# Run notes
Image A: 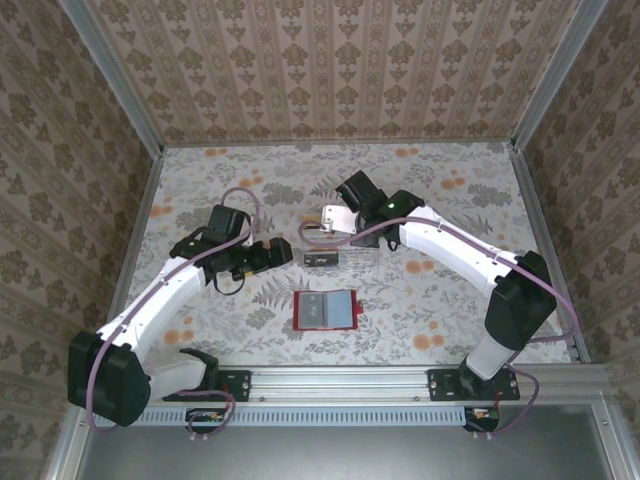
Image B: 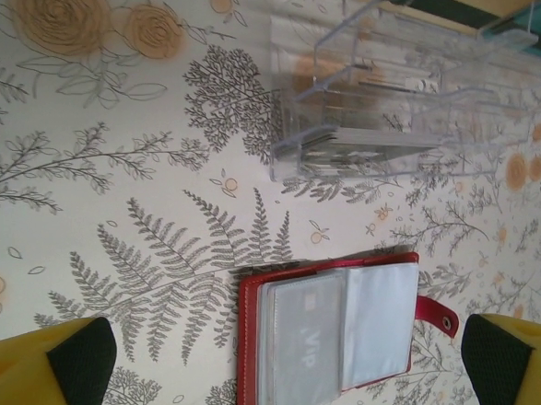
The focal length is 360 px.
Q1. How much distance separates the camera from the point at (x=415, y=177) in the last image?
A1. ~290 millimeters

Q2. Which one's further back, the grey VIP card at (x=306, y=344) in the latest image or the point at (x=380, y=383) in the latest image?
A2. The point at (x=380, y=383) in the latest image

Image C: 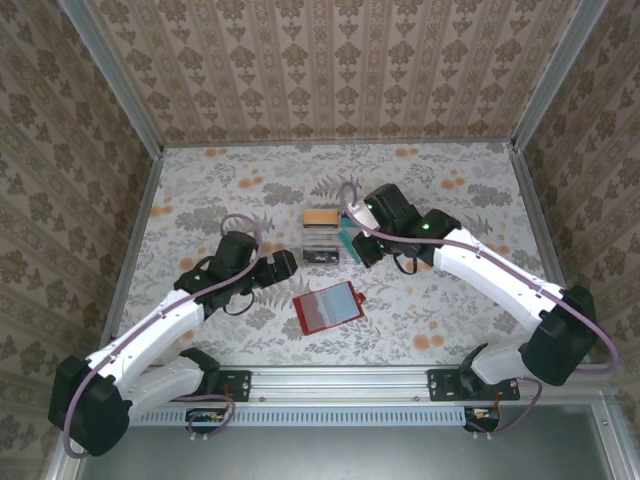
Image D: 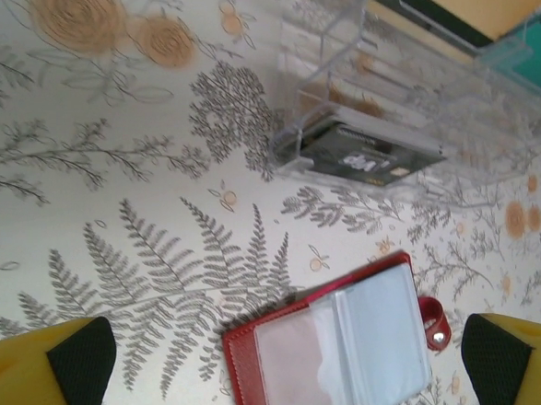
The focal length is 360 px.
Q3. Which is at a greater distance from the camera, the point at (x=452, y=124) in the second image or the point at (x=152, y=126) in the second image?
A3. The point at (x=452, y=124) in the second image

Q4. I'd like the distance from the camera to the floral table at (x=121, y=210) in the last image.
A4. ~178 millimeters

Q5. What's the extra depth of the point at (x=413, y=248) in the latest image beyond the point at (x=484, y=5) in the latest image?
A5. ~107 millimeters

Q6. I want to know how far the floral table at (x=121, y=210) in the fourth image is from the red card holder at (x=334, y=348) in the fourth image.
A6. ~152 millimeters

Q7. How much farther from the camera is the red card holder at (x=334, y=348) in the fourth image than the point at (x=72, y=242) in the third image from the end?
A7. 49 millimeters

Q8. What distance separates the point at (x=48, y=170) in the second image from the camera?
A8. ~170 millimeters

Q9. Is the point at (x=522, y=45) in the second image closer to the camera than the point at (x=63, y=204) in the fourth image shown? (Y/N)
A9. N

